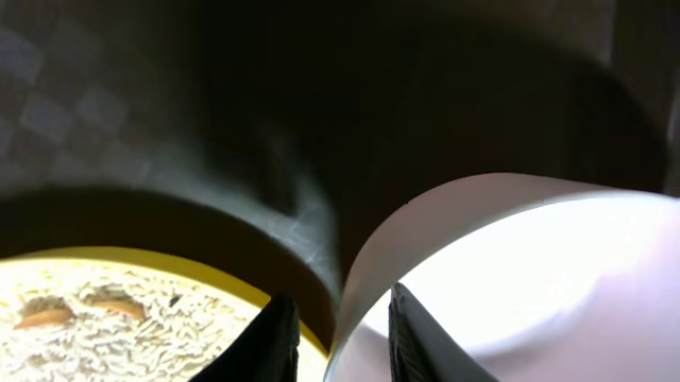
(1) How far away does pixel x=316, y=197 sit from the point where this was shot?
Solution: It's about 0.119 m away.
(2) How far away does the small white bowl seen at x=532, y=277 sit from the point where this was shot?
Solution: It's about 0.129 m away.
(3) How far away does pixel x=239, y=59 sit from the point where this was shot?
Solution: It's about 0.102 m away.
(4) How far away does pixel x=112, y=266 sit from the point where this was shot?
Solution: It's about 0.115 m away.
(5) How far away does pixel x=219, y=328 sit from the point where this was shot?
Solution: It's about 0.128 m away.
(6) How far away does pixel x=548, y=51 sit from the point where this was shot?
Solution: It's about 0.108 m away.
